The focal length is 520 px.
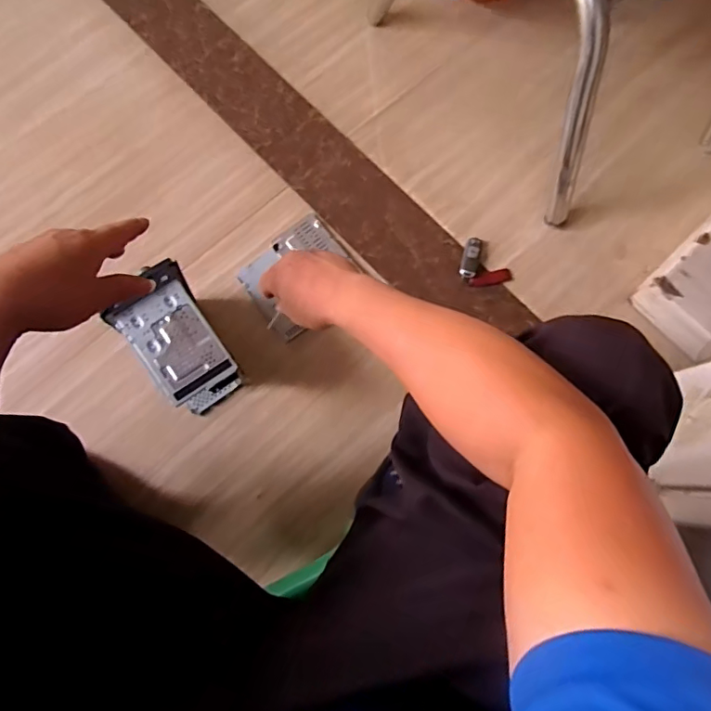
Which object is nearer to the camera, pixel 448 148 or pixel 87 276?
pixel 87 276

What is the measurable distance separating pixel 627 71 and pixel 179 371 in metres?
1.080

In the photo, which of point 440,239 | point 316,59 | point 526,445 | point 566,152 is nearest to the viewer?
point 526,445

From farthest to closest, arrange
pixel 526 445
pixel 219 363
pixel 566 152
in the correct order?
pixel 566 152, pixel 219 363, pixel 526 445

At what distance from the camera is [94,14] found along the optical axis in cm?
108.4

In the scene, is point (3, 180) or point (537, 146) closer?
point (3, 180)

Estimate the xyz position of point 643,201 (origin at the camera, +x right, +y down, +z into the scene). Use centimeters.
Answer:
(54.2, -29.0, 99.0)

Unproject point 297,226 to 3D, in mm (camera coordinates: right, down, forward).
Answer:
(-106, -234, 934)

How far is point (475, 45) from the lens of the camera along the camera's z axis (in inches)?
43.25

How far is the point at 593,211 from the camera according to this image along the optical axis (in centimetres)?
98.4

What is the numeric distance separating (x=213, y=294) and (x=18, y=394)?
1.108 ft

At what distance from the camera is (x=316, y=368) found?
0.883m

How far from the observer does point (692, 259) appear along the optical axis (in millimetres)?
871

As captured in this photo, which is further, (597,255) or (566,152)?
(597,255)

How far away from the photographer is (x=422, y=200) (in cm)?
96.1

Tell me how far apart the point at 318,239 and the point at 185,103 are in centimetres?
38.4

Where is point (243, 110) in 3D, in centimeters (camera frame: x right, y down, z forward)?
(-21.9, -47.8, 99.3)

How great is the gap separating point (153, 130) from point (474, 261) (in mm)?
642

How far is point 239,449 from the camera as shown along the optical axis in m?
0.837

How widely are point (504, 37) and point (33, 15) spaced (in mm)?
1014

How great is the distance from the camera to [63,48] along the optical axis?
39.31 inches

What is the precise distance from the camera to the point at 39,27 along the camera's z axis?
41.15 inches

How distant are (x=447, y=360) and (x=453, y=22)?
1.030 metres
